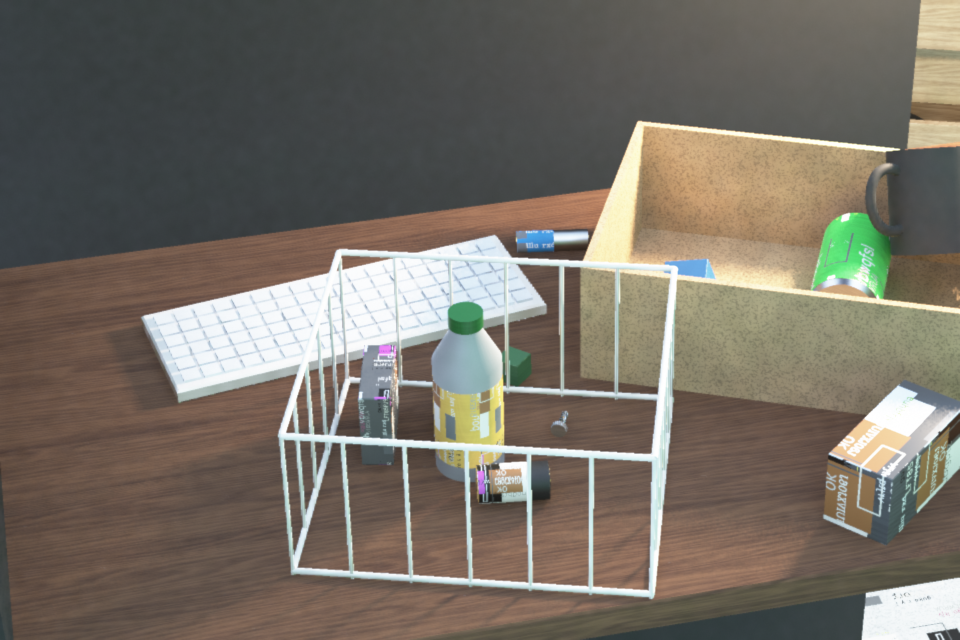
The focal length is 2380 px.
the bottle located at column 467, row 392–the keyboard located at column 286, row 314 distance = 0.30 m
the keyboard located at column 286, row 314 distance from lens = 2.23 m
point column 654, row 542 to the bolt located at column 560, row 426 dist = 0.23 m
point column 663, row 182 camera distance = 2.33 m
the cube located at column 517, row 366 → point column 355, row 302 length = 0.19 m
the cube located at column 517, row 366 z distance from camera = 2.14 m
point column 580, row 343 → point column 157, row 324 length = 0.40 m
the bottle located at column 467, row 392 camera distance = 1.99 m
